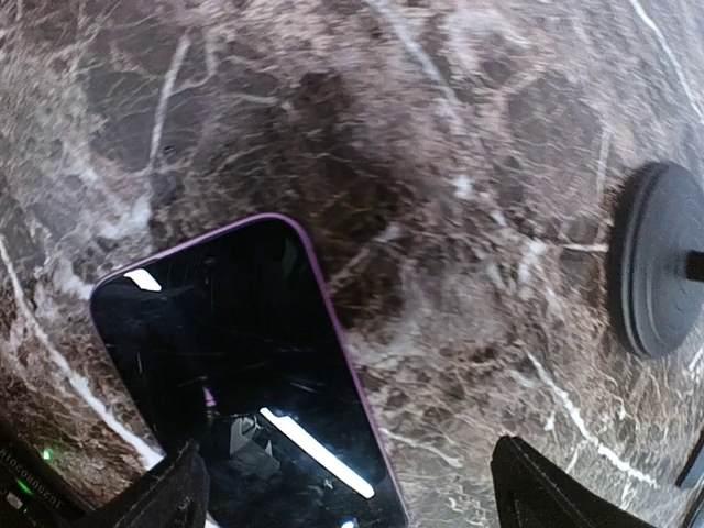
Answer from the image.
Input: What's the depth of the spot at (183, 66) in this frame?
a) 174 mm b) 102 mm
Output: b) 102 mm
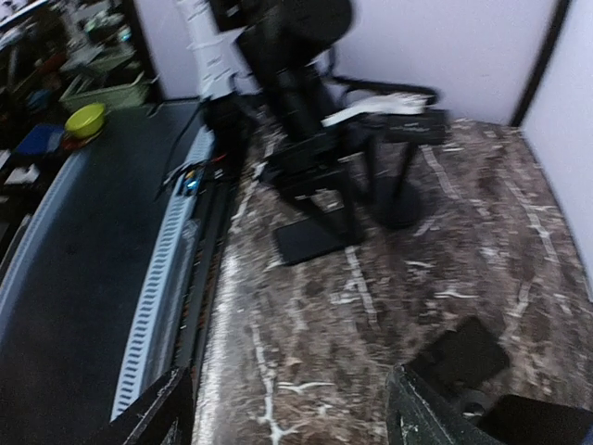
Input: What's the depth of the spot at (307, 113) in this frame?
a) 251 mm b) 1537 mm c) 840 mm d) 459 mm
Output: a) 251 mm
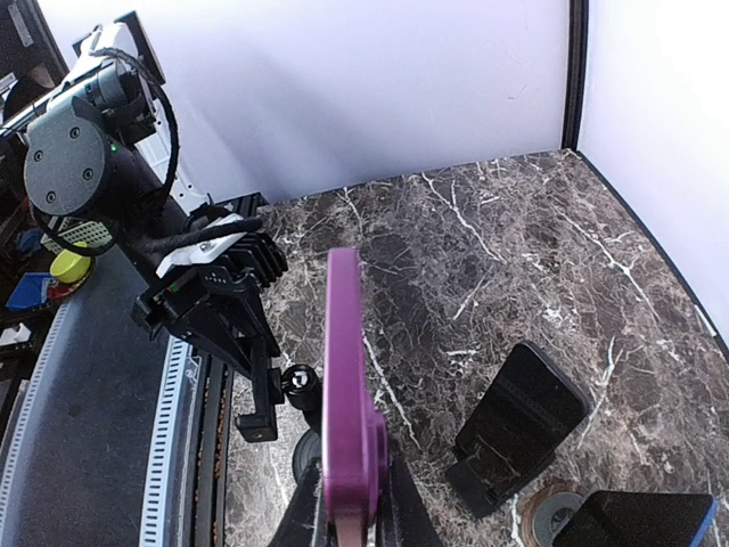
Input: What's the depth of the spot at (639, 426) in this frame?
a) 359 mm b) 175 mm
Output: a) 359 mm
